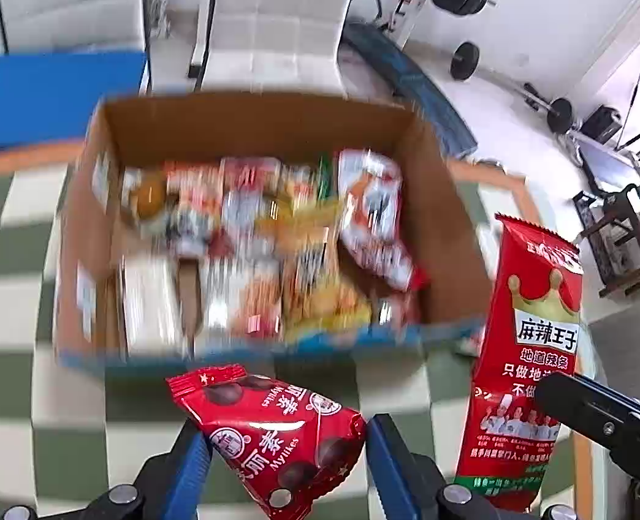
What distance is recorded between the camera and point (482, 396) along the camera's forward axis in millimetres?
149

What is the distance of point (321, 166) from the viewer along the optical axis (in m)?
0.430

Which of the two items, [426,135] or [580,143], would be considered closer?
[426,135]

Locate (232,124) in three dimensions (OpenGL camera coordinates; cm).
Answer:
(-9.3, 15.3, -38.9)

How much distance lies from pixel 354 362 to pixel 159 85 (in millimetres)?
1607

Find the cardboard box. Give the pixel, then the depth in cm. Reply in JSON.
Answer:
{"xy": [248, 120], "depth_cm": 38.9}

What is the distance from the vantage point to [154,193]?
1.187ft

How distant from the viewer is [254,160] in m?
0.423

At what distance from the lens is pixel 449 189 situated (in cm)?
35.6

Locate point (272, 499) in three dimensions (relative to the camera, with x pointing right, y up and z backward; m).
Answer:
(-0.016, -0.086, -0.115)

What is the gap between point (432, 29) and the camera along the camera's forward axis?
1941 mm

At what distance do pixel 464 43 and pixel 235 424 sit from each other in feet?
8.235

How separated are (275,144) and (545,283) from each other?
34.8cm

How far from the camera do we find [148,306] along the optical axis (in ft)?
0.953

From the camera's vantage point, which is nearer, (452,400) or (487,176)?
(452,400)

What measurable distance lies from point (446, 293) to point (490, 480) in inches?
9.03

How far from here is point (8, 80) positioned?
2.025ft

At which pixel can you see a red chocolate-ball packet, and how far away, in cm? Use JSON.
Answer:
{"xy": [278, 439], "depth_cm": 12.2}

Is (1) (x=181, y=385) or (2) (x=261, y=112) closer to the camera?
(1) (x=181, y=385)
